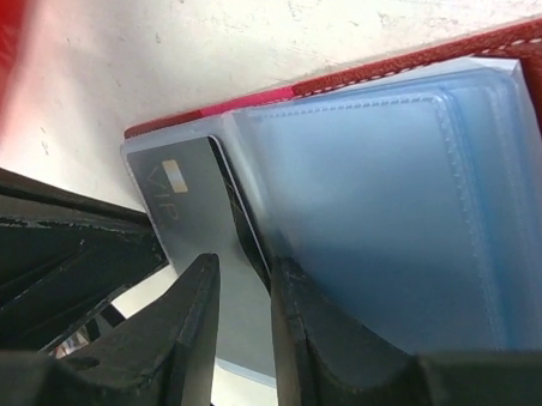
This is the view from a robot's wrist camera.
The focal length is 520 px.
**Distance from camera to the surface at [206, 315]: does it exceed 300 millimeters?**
no

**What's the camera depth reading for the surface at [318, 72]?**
113 millimeters

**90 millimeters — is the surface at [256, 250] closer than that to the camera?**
no

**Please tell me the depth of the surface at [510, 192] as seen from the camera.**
87 millimeters

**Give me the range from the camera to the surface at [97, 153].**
238 millimeters

